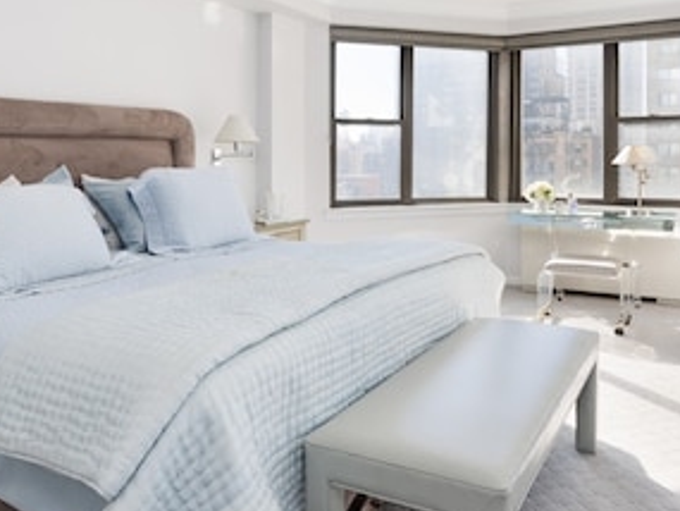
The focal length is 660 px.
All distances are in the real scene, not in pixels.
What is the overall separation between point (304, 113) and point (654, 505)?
3.78 meters

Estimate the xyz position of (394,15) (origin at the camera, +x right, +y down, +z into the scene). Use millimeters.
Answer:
(483, -2085, 5435)

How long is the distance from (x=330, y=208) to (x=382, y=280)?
3.13 meters

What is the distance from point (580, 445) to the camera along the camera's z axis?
2725 millimetres

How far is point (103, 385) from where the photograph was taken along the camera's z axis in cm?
168

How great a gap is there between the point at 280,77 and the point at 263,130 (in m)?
0.43

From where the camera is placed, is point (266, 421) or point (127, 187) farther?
point (127, 187)

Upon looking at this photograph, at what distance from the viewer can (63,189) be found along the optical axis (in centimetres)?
293

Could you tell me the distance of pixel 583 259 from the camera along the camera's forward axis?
519 cm

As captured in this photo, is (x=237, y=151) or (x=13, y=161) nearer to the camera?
(x=13, y=161)

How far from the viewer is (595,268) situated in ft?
15.1

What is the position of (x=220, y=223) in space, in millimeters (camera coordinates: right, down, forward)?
(-620, -193, 3563)

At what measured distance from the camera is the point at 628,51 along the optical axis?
5.23 meters

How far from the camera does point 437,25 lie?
18.3ft

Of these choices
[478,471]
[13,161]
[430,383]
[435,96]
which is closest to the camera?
[478,471]

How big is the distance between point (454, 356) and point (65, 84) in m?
2.64

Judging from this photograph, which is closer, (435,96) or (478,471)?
(478,471)

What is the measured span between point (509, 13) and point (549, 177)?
1538mm

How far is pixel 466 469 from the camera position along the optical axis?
1588 mm

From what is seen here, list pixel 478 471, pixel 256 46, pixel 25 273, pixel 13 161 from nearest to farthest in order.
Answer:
pixel 478 471 < pixel 25 273 < pixel 13 161 < pixel 256 46

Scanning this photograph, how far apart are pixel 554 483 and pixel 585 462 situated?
0.24 metres

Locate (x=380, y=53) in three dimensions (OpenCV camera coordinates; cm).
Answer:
(37, -179, 560)

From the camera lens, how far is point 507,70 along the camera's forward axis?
578 centimetres
